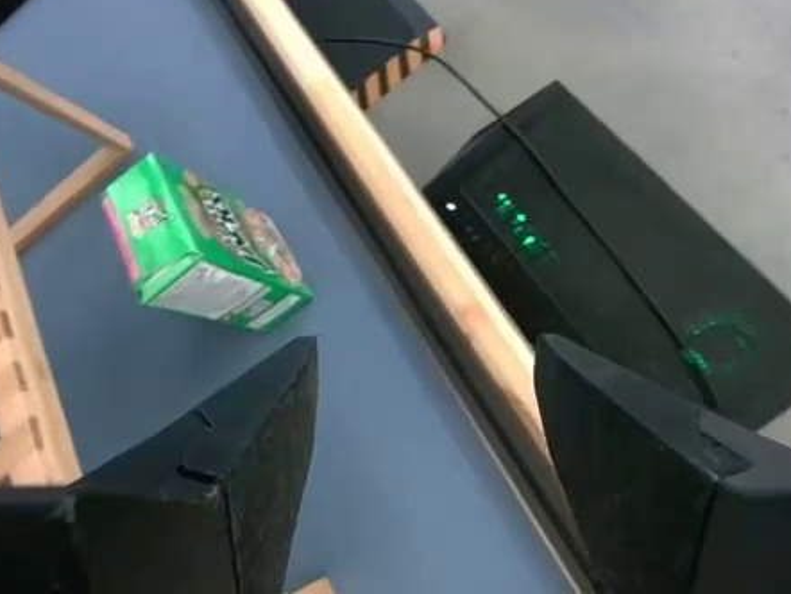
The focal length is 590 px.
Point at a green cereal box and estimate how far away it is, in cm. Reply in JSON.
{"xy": [212, 263], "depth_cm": 30.0}
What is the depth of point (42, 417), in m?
0.253
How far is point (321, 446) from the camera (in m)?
0.372
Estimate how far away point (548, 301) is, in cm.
69.0
